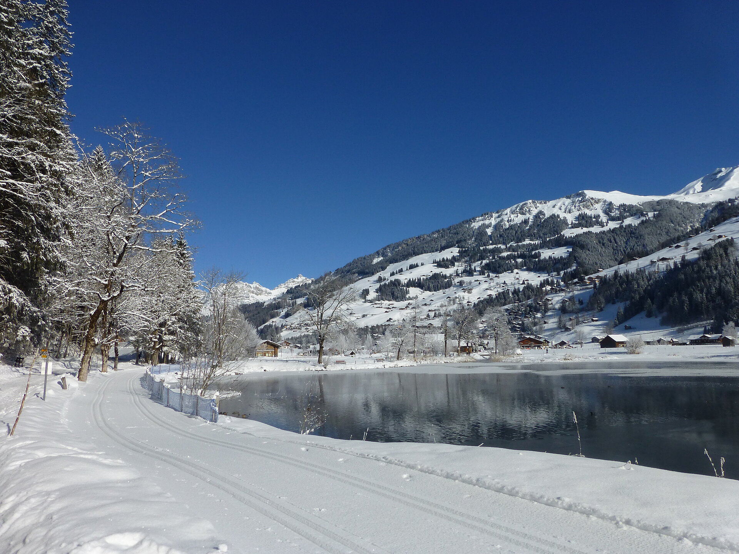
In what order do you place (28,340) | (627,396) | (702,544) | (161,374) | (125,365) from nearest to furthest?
1. (702,544)
2. (28,340)
3. (627,396)
4. (161,374)
5. (125,365)

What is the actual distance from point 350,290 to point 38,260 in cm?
3904

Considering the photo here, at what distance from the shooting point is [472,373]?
5006cm

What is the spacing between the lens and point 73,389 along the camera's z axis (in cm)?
2170

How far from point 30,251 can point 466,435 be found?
17.7 meters

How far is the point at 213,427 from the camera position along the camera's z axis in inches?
528

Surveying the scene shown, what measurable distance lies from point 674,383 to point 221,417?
35213 mm

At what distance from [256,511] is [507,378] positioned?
40.0 meters

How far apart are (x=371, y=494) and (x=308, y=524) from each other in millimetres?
1467

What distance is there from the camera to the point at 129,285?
24734 mm

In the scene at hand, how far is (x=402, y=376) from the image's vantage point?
1853 inches

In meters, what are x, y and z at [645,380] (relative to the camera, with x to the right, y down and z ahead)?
(24.15, 9.08, 36.59)

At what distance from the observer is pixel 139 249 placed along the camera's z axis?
25500mm

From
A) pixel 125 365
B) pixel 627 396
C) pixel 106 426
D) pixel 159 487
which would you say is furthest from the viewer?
pixel 125 365

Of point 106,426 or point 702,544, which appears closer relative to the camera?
point 702,544

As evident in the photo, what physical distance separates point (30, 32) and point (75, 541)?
1891 cm

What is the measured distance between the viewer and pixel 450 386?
117 feet

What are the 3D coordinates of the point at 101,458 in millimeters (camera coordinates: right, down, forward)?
(-5726, 3873, 8938)

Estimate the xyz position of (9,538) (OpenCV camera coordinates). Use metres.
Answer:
(-4.41, 3.20, 5.12)

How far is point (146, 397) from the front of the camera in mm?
21266

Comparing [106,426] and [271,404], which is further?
[271,404]

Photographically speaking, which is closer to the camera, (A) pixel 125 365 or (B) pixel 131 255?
(B) pixel 131 255

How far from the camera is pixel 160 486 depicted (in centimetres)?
711
